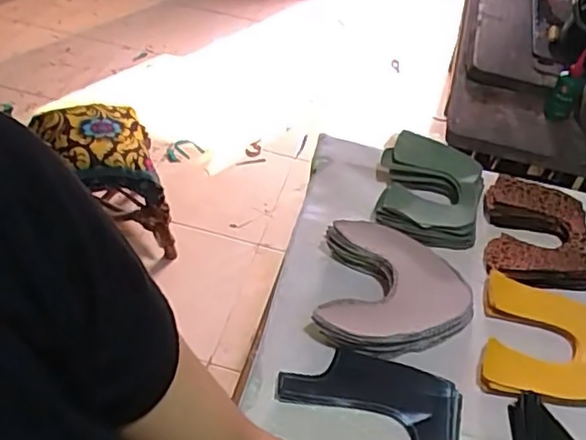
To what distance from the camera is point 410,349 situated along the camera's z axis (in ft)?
2.273

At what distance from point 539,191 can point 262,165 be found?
4.196 ft

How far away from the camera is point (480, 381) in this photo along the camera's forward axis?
67.6 cm

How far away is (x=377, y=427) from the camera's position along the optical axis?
2.092ft

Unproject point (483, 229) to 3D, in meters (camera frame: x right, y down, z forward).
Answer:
(0.263, 0.013, 0.858)

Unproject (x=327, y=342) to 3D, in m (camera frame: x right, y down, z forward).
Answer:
(0.038, 0.138, 0.702)

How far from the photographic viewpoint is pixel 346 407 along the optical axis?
64.8cm

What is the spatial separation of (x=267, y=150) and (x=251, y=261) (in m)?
0.472

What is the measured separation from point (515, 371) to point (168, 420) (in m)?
0.480

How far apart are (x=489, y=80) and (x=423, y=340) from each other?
612mm

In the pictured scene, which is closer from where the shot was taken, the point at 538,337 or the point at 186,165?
the point at 538,337

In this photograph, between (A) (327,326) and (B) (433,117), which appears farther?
(B) (433,117)

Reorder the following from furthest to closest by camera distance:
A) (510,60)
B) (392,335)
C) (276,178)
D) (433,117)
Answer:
(433,117) → (276,178) → (510,60) → (392,335)

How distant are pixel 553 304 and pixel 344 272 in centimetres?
25.6

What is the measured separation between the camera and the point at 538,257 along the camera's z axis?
0.791 metres

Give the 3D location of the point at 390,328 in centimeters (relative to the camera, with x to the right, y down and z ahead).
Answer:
(10.4, 11.6, 66.5)

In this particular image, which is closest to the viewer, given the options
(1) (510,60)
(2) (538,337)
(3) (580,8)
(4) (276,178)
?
(2) (538,337)

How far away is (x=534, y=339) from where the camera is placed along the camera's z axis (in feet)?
2.410

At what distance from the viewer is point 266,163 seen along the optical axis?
2.077m

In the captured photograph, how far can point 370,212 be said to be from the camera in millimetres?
840

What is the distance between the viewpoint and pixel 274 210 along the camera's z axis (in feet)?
6.378

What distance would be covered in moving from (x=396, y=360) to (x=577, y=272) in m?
0.279

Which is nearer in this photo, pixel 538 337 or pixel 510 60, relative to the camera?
pixel 538 337
